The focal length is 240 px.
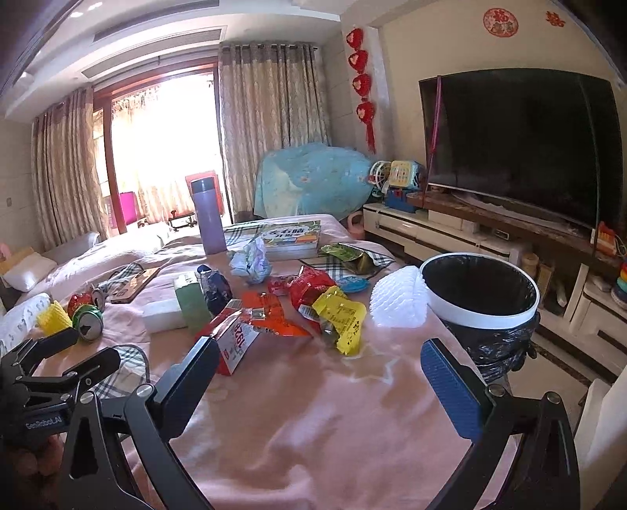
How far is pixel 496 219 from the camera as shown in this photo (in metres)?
0.862

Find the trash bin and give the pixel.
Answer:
(480,314)

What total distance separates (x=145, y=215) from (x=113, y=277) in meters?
3.316

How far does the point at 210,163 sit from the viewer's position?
2.949 metres

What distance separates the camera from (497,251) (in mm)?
879

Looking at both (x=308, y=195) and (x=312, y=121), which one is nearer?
(x=308, y=195)

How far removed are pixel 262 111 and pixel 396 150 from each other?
4.712 ft

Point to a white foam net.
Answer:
(399, 295)

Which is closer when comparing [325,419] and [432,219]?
[325,419]

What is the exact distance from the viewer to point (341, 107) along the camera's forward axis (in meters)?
2.111

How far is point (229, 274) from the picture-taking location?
465 mm

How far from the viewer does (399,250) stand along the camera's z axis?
1.550 m

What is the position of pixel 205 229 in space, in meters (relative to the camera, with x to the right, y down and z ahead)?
(-0.285, -0.100, 0.562)

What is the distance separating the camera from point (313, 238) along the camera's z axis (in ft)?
1.729

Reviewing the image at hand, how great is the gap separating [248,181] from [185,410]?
8.367ft

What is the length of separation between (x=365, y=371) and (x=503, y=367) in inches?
8.45

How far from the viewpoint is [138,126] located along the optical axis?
2.242 metres

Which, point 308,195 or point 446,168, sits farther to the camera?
point 308,195

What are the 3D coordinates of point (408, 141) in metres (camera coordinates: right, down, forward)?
(0.685, -0.970, 1.571)
